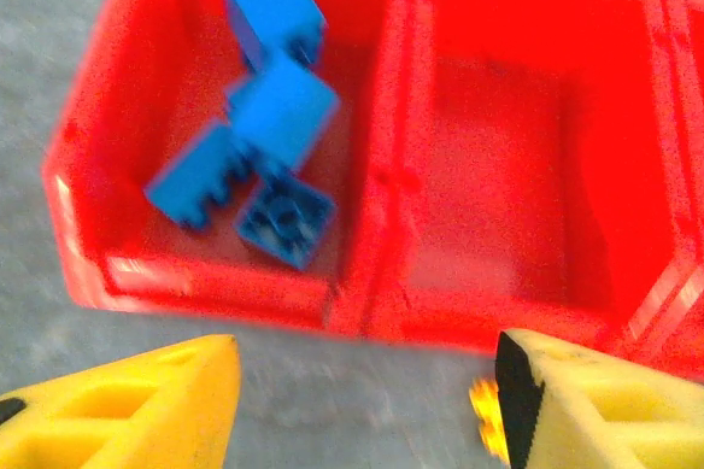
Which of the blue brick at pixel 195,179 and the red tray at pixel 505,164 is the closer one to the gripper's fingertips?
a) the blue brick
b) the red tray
a
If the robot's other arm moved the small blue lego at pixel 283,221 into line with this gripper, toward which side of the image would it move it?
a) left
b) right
b
